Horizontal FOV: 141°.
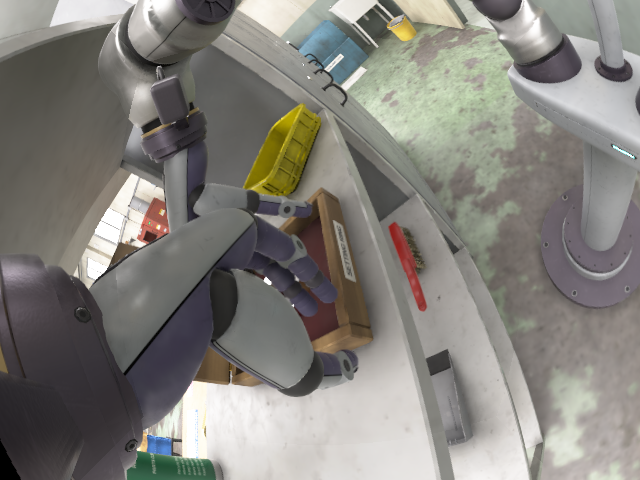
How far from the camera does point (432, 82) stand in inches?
71.69

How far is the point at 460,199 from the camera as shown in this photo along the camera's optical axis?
1282 mm

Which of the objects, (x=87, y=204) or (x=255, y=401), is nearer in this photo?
(x=255, y=401)

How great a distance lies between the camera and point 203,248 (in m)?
0.08

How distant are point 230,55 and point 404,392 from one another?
618mm

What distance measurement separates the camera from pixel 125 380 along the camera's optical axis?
39 millimetres

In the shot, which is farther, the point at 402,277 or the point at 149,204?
the point at 149,204

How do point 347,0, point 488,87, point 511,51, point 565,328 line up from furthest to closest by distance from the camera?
point 347,0
point 488,87
point 565,328
point 511,51

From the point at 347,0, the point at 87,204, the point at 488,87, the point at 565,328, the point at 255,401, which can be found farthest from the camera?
the point at 347,0

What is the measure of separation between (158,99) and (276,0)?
14.331 feet

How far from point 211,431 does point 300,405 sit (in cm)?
27.2

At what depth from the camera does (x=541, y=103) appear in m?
0.34

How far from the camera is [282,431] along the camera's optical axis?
24.6 centimetres

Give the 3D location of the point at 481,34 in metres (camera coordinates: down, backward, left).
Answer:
(-1.871, -1.523, -1.471)

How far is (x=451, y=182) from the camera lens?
136.7 centimetres

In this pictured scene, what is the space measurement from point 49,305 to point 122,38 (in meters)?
0.19

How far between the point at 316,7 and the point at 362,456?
179.68 inches

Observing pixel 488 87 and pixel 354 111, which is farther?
pixel 488 87

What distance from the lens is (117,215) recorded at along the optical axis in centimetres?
524.3

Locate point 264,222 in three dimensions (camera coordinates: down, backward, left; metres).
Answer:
(-0.010, -0.146, 0.032)

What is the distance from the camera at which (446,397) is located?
0.45 m

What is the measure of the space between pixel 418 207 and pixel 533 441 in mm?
915

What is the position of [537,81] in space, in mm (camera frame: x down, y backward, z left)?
(-318, -323, -436)
